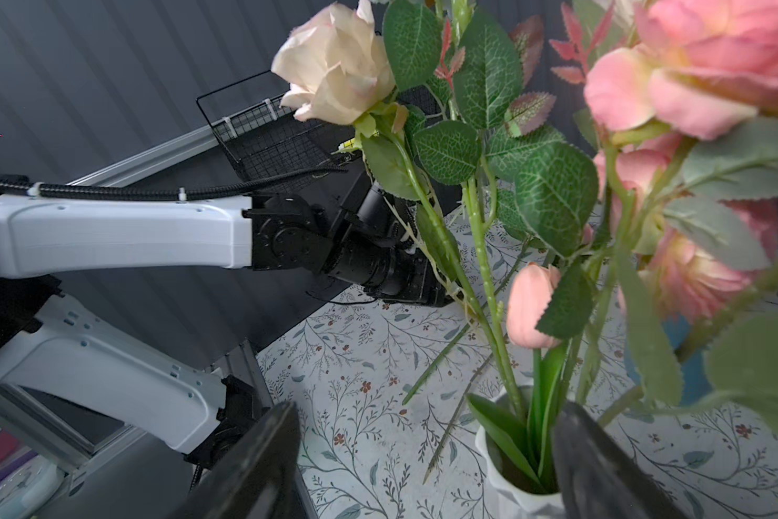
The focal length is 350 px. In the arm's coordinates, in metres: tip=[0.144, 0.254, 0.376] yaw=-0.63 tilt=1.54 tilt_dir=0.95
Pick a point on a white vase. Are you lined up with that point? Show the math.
White vase: pixel (531, 516)
Going straight down, the gripper lands: below the picture
Gap right in the picture: about 0.020 m
Gap up in the picture: about 0.038 m
Picture right, in the arm's axes = (cos(yaw), sin(yaw)) = (cos(-0.63), sin(-0.63)) = (0.808, -0.589)
Picture up, in the arm's axes = (-sin(yaw), cos(yaw)) = (0.589, 0.808)
Move = gap right * picture right + gap up * picture up = 0.020 * (0.808, -0.589) + 0.038 * (0.589, 0.808) = (0.039, 0.019) m
Target = tip + move = (0.144, 0.254) + (0.039, 0.019) = (0.183, 0.273) m
Length of the move = sqrt(0.039^2 + 0.019^2) = 0.043 m
Lined up (within 0.02 m)? 0.043 >= 0.02, so no
